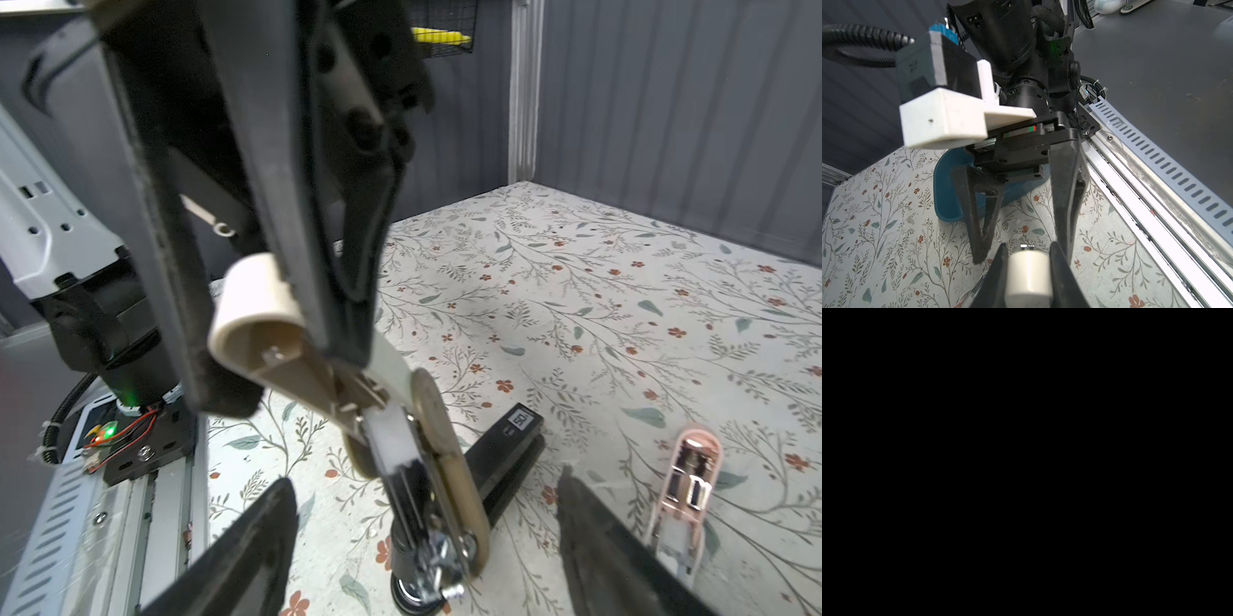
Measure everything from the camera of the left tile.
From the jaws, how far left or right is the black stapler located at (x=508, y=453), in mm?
Right 58 millimetres
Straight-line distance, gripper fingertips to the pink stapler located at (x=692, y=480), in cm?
About 20.7 centimetres
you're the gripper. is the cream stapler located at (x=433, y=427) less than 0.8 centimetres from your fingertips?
No
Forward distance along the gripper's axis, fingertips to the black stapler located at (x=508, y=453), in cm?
About 10.5 centimetres
